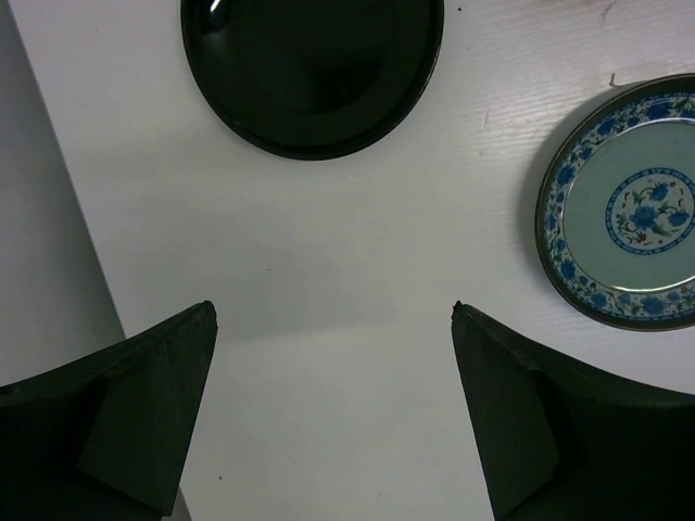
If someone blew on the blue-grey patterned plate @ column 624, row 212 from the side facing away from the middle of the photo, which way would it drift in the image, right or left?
left
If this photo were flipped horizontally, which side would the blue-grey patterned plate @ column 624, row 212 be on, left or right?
left
